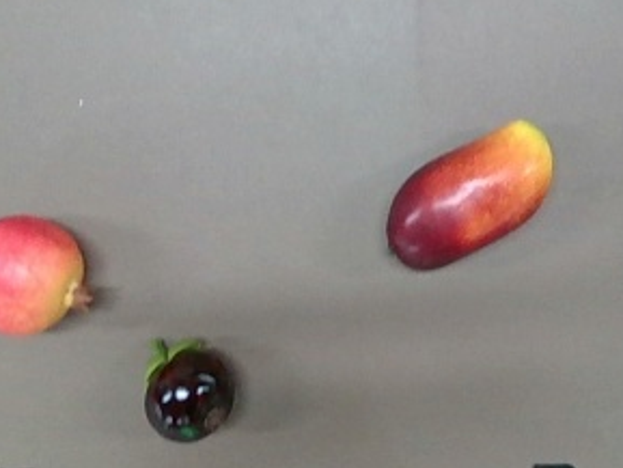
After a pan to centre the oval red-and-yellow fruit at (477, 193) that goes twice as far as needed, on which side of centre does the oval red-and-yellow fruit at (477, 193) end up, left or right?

left

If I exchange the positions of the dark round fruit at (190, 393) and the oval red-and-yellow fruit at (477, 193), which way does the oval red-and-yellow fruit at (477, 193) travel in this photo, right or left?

left

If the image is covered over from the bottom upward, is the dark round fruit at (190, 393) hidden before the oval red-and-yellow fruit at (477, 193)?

yes

